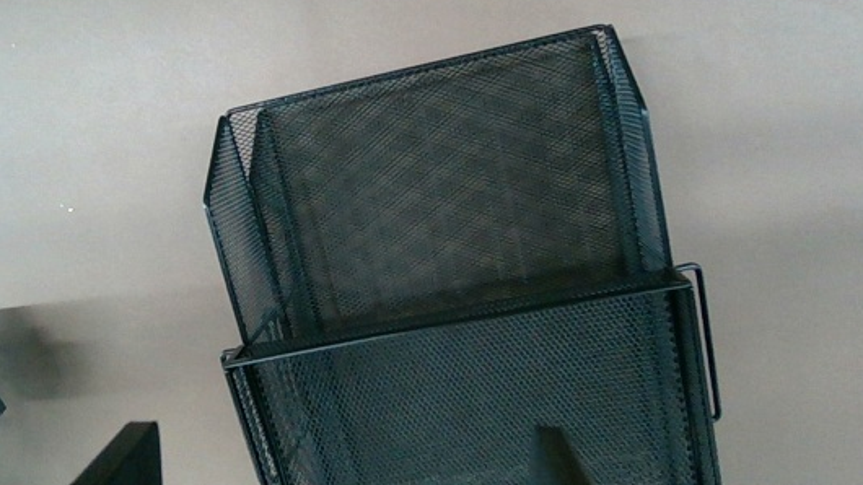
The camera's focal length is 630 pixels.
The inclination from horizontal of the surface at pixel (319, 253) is 0 degrees.
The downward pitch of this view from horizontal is 76 degrees.
